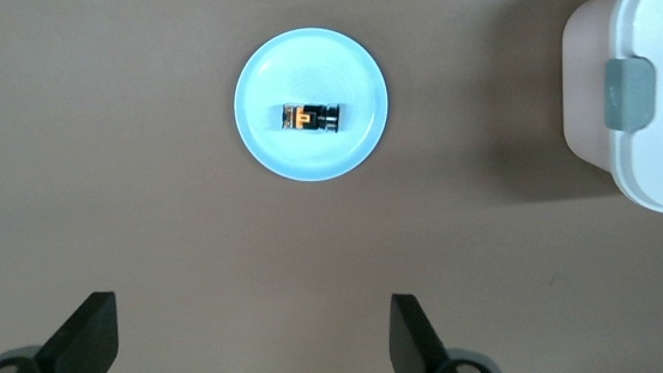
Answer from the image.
the light blue plate, width
187 mm

which one closer to camera, the light blue plate or the white lidded box?
the white lidded box

What distance is the orange switch from the camera at?
551 mm

